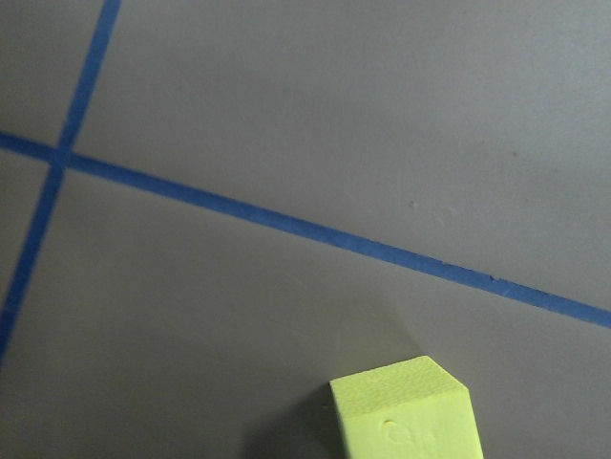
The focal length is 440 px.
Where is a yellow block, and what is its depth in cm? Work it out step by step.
Position in the image: (406, 408)
Edge pixels: (343, 433), (469, 403)
Apparent span = √((469 − 343)² + (433 − 403)²) = 130 px
Real span ≈ 6.0 cm
Distance = focal length × real span ÷ apparent span = 440 × 6.0 ÷ 130 = 20.3 cm
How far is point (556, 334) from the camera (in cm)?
26.9
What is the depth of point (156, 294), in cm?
25.7
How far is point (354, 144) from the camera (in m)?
0.27
